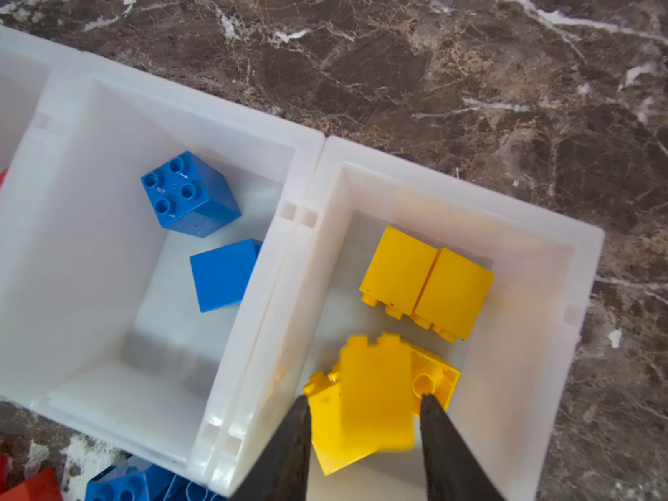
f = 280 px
For the next grasp on the yellow bin seen at x=465, y=188, shift left or shift right? right
Is the yellow brick seen at x=375, y=391 less than 5 cm from where the fingers end? True or false? true
I'd like to know the vertical offset, gripper frame, from my fingers' line to the yellow bin seen at x=465, y=188. 5.6 cm up
what depth is the yellow bin seen at x=465, y=188 at 11.5 cm
